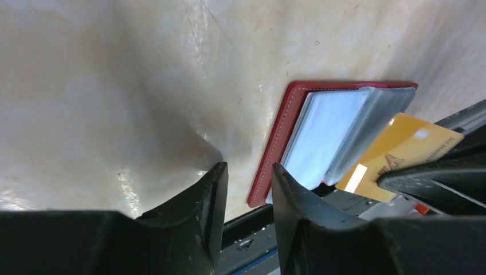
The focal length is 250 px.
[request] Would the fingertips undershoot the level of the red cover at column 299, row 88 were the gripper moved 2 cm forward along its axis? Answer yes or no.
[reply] Yes.
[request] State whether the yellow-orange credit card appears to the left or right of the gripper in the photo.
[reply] Right.
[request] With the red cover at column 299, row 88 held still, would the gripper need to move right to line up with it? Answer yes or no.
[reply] Yes.
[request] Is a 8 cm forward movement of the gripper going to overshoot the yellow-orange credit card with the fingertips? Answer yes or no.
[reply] Yes.
